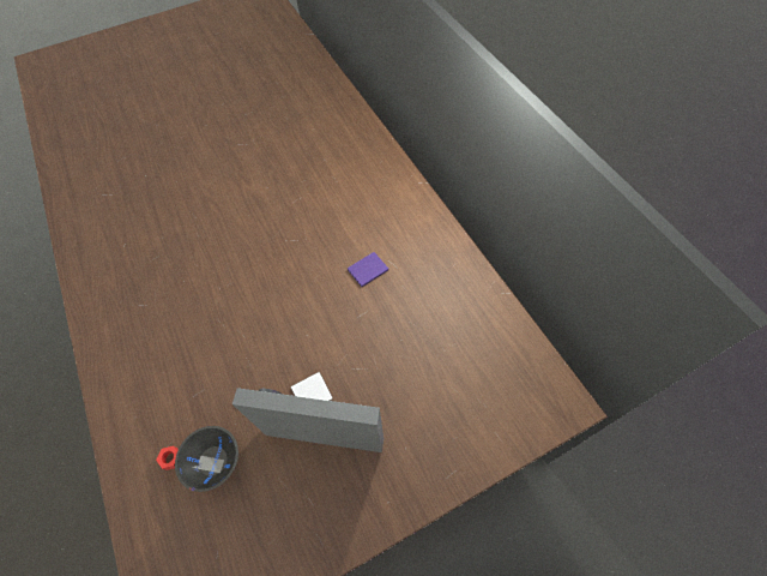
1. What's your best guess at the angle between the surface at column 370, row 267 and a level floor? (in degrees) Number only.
0
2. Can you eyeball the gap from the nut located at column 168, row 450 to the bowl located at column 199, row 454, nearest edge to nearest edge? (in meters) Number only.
0.015
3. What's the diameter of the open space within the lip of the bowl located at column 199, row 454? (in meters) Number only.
0.093
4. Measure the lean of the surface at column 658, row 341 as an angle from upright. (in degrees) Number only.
0
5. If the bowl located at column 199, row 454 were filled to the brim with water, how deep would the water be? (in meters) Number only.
0.029
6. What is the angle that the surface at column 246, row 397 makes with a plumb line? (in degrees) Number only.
90
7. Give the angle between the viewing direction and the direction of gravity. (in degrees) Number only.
30
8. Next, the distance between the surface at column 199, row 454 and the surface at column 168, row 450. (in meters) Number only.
0.051
